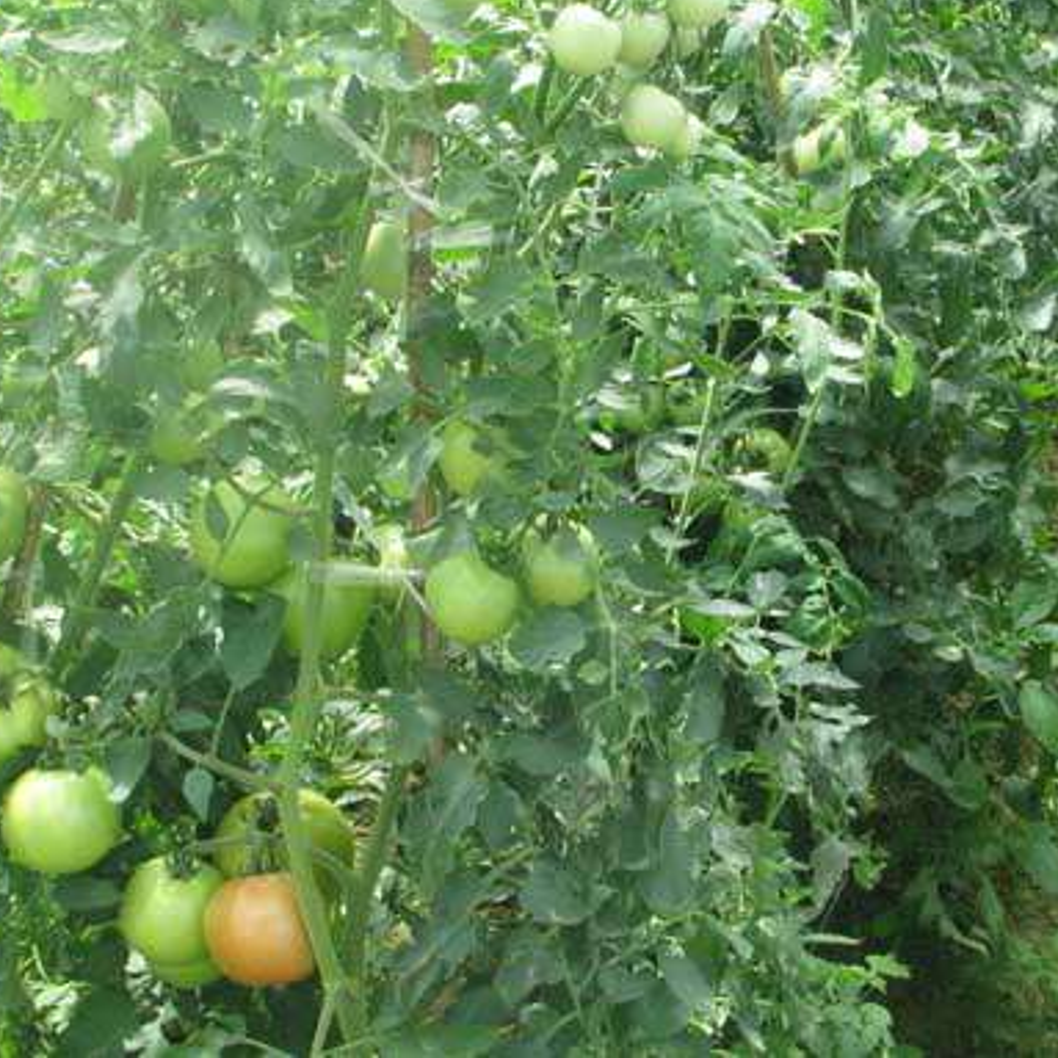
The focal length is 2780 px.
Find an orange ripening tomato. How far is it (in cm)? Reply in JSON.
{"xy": [258, 932], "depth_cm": 147.3}
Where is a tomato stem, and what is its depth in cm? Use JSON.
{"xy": [308, 669], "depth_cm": 147.3}
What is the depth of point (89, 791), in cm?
145.0
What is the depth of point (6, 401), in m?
1.440
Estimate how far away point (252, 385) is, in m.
1.388
